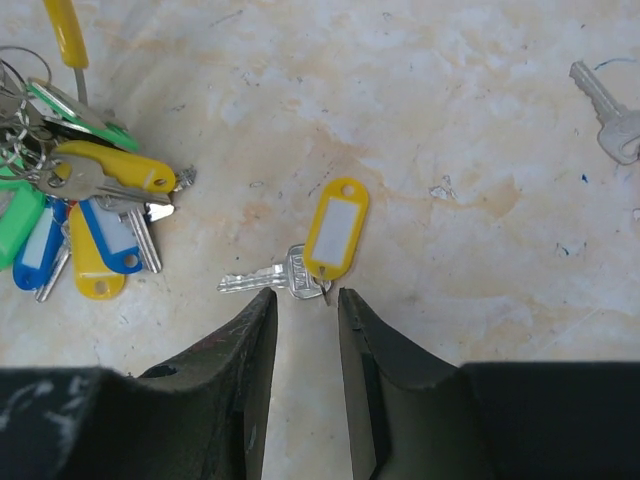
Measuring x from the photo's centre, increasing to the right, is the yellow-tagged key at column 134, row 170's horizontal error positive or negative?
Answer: negative
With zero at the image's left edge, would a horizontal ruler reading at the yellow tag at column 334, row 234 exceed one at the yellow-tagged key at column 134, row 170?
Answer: yes
